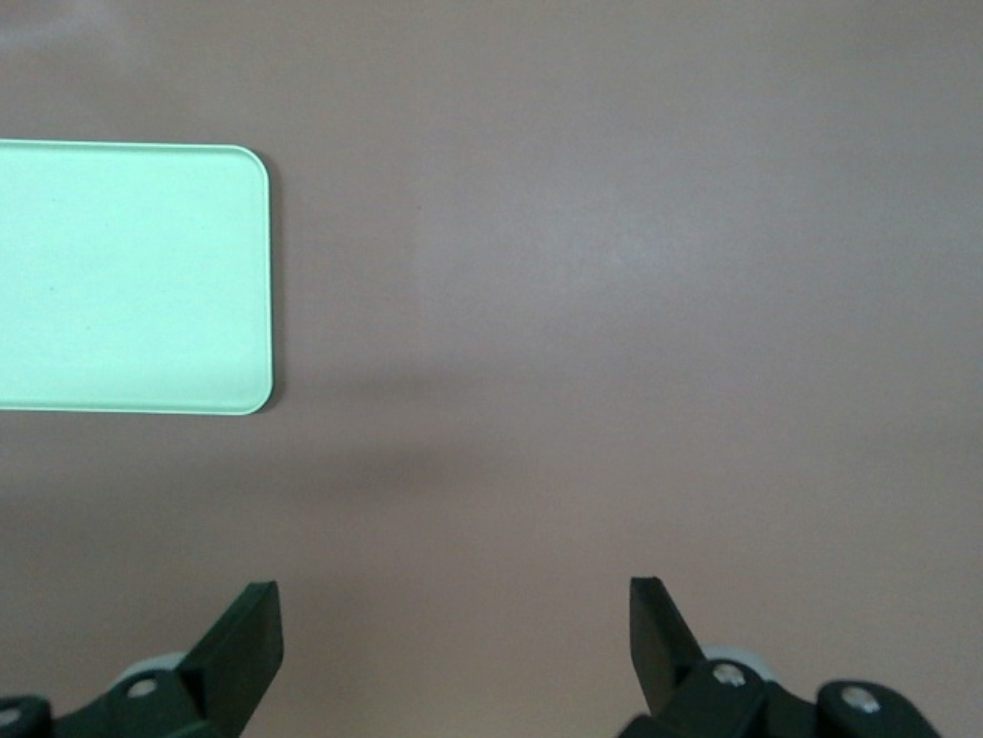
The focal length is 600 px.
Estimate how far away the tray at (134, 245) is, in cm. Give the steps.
Real size ≈ 26.5 cm
Edge pixels: (136, 145), (136, 411)
Size in pixels = 411 − 145 = 266 px
Depth = focal length × real size / size in pixels = 600 × 26.5 / 266 = 59.8 cm
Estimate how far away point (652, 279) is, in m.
0.595
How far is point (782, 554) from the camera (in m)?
0.627
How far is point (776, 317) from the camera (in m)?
0.599
